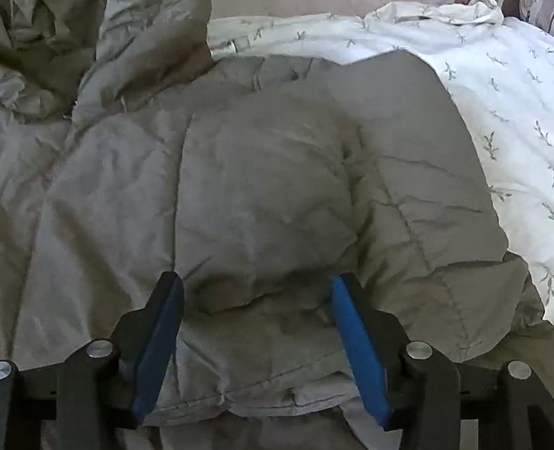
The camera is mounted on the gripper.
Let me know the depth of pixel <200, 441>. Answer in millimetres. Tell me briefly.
The camera is separated from pixel <200, 441> by 123 millimetres.
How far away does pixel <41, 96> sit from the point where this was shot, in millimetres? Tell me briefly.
Pixel <41, 96> appears at a camera distance of 239 millimetres.
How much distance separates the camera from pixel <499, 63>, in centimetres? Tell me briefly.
Measured from the camera, pixel <499, 63> is 30.1 centimetres away.
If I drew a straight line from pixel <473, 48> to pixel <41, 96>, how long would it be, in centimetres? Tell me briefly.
As the crow flies, pixel <473, 48> to pixel <41, 96> is 43.8 centimetres.
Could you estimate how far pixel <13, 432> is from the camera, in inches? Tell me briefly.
In camera coordinates, pixel <13, 432> has a depth of 1.9 inches.
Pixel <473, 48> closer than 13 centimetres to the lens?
no
